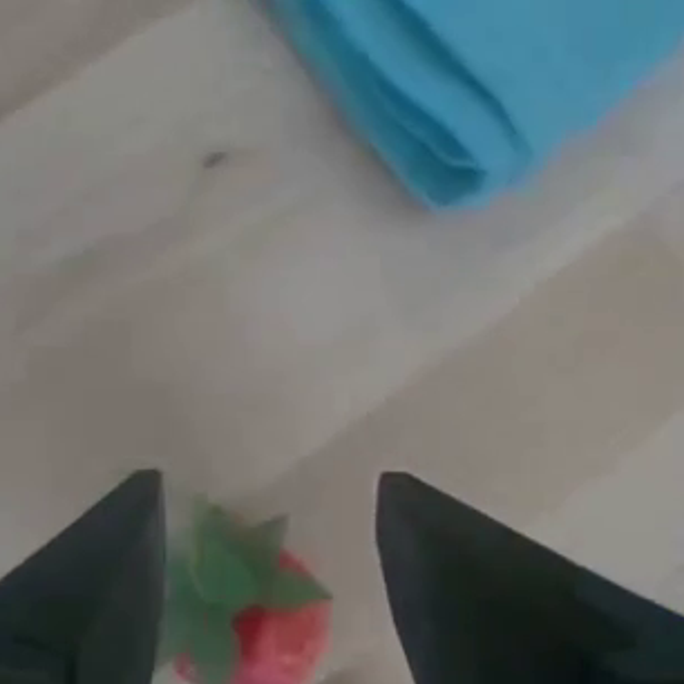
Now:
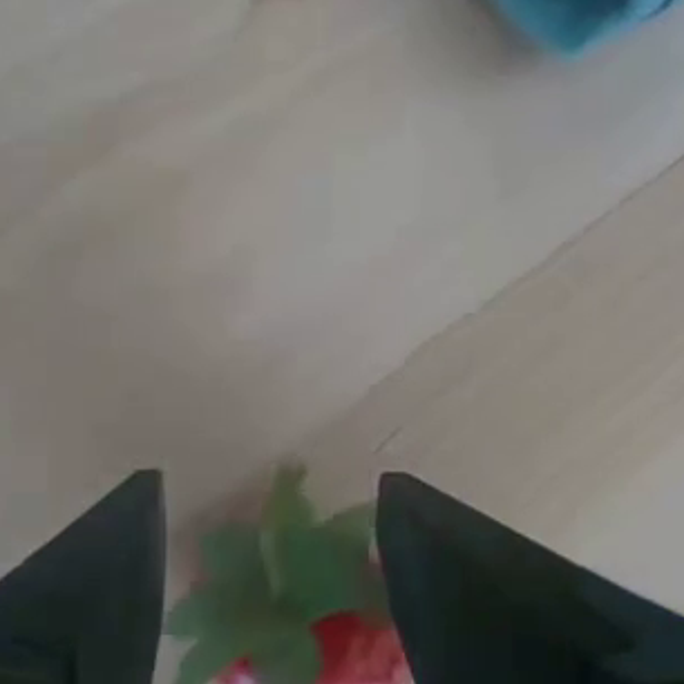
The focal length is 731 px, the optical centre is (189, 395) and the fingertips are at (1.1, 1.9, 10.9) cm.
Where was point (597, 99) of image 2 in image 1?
[474, 241]
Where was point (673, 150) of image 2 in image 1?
[539, 280]
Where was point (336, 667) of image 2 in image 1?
[253, 642]
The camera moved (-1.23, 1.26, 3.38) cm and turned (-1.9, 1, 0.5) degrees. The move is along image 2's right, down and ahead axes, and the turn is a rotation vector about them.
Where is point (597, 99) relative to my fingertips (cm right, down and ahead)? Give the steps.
In image 1: (474, 241)
Lens distortion: small
Corrected for the turn = (474, 241) rotated by (1.9, -1, -0.5) degrees = (460, 214)
Disparity in x = 460 - 597 = -137 px
Pixels from centre = 460 - 189 = 271 px
Depth = (focal length * move right - pixels from centre * move ahead) / disparity = (731 * (-1.23) - 271 * 3.38) / (-137) = (-899.13 - 915.98) / (-137) = -1815.11 / (-137) = 13.2 cm
Right of the camera = (x - centre x) * depth / focal length = (597 - 189) * 13.2 / 731 = 7.4 cm
Down from the camera = (y - centre y) * depth / focal length = (99 - 395) * 13.2 / 731 = -5.3 cm
Offset = (right, down, depth) - fingertips = (7.4, -5.3, 13.2) - (1.1, 1.9, 10.9) = (6.3, -7.2, 2.3) cm
Would closing now pinch that exact spot? no
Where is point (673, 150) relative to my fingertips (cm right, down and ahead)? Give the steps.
In image 1: (539, 280)
Lens distortion: small
Corrected for the turn = (539, 280) rotated by (1.9, -1, -0.5) degrees = (524, 253)
Disparity in x = 524 - 673 = -149 px
Pixels from centre = 524 - 189 = 335 px
Depth = (focal length * move right - pixels from centre * move ahead) / disparity = (731 * (-1.23) - 335 * 3.38) / (-149) = (-899.13 - 1132.3) / (-149) = -2031.43 / (-149) = 13.6 cm
Right of the camera = (x - centre x) * depth / focal length = (673 - 189) * 13.6 / 731 = 9.0 cm
Down from the camera = (y - centre y) * depth / focal length = (150 - 395) * 13.6 / 731 = -4.6 cm
Offset = (right, down, depth) - fingertips = (9.0, -4.6, 13.6) - (1.1, 1.9, 10.9) = (7.9, -6.5, 2.7) cm
Would closing now pinch that exact spot? no
